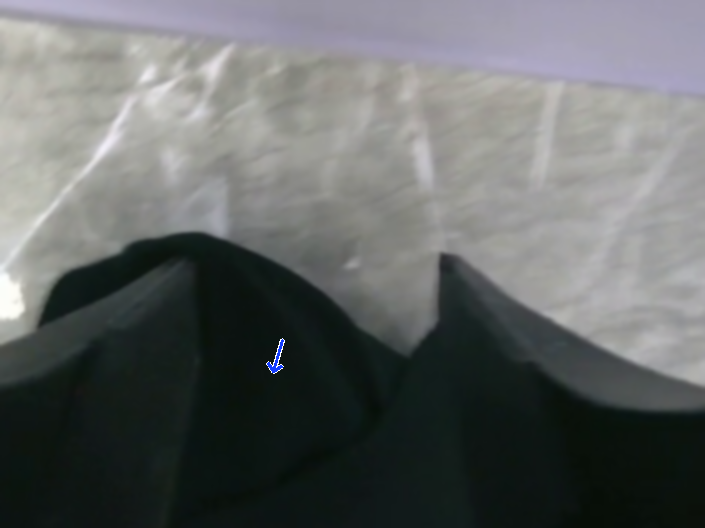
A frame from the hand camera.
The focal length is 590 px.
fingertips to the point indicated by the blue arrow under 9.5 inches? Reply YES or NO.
YES.
